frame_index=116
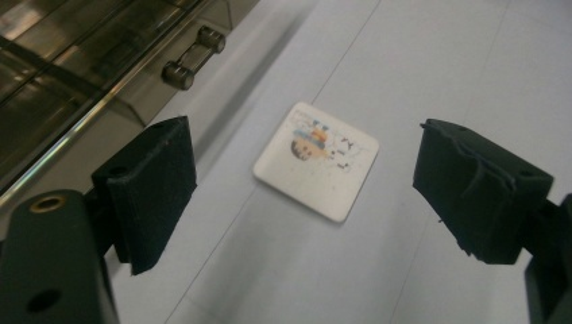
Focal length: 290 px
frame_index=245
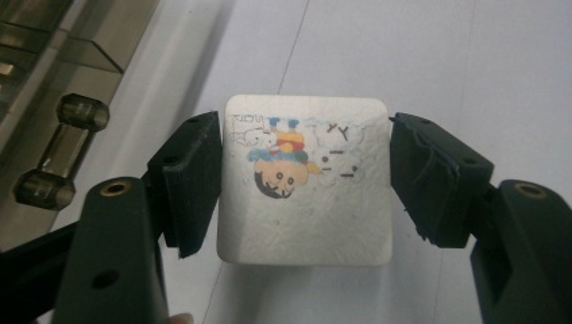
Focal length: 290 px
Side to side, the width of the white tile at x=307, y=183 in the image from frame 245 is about 51 mm.
